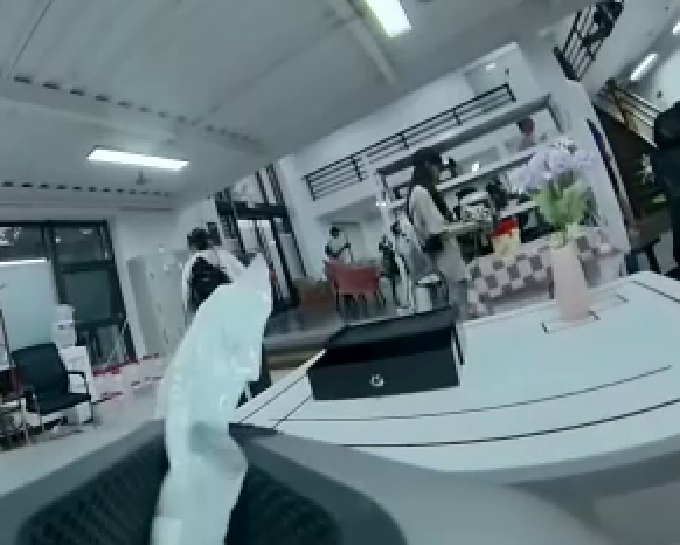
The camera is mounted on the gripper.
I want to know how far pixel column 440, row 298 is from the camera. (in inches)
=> ~96 inches
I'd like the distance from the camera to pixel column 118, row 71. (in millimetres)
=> ~2072 millimetres
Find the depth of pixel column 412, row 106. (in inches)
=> ~320 inches
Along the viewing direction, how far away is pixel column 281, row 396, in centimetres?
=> ~70 centimetres
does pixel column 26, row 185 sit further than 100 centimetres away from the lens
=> yes
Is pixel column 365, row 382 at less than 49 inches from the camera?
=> yes
